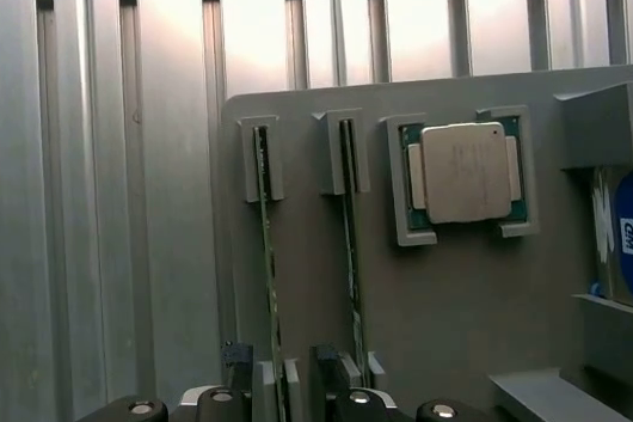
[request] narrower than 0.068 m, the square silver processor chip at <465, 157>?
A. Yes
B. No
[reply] A. Yes
